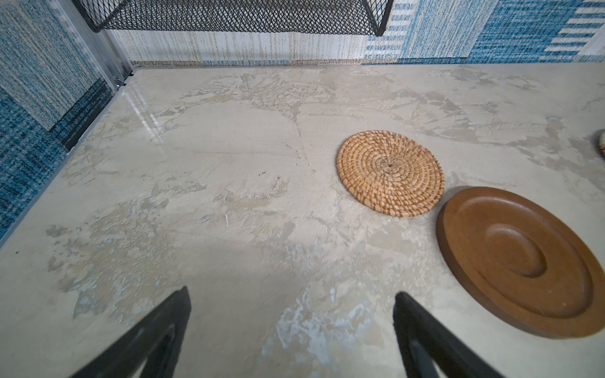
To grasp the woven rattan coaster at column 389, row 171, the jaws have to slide right.
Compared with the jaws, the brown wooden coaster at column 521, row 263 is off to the right.
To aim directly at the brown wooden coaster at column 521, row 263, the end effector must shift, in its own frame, down.
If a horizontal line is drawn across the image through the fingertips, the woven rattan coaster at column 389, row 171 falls above it.
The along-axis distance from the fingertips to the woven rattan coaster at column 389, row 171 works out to 13.7 cm.
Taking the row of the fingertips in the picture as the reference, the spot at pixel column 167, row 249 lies above it.
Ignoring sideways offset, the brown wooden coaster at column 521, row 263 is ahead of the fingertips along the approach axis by 5.6 cm.
